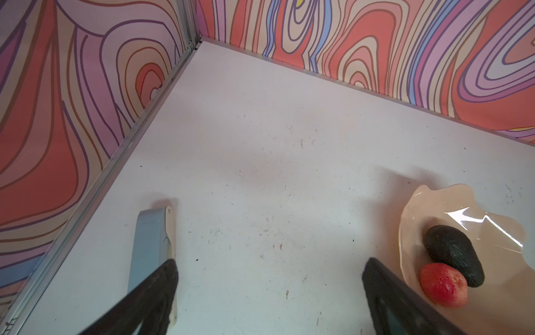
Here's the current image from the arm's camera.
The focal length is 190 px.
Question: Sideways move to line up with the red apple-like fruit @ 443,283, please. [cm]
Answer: 26.5cm right

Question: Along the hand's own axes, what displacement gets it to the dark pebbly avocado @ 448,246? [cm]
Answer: 29.5cm right; 15.9cm down; 15.1cm forward

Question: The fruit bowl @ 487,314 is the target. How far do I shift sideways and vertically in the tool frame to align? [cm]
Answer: 35.4cm right; 24.9cm down

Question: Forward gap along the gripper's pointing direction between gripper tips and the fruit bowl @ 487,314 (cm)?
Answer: about 10.2cm

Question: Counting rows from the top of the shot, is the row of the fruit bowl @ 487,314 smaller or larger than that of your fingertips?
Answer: larger

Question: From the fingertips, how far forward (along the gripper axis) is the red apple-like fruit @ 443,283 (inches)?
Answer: about 4.4in

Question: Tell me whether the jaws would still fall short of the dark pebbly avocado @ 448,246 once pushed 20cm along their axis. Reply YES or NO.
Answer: NO

